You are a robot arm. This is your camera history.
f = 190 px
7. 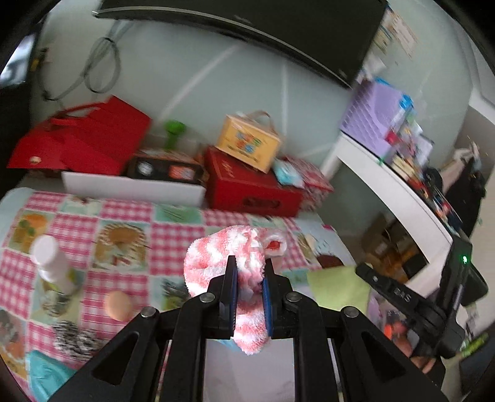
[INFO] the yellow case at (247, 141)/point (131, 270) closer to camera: point (131, 270)
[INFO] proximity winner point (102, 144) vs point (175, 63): point (102, 144)
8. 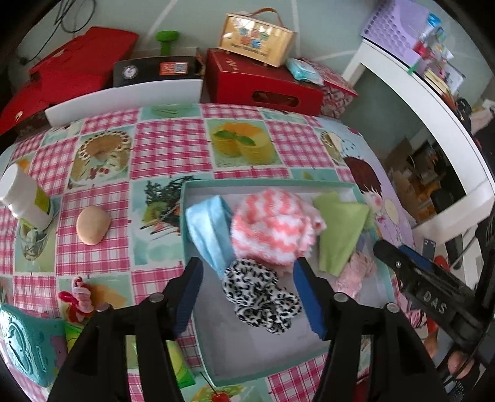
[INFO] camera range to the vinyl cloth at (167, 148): 26.5 cm
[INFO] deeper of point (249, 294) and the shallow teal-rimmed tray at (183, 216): the shallow teal-rimmed tray at (183, 216)
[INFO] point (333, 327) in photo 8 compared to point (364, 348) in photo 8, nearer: point (333, 327) in photo 8
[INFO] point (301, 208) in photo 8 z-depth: 18.4 cm
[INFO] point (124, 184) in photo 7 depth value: 39.5 cm
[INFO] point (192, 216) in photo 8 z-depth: 18.0 cm
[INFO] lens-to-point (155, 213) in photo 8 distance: 21.9 cm
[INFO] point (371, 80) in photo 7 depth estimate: 55.4 cm
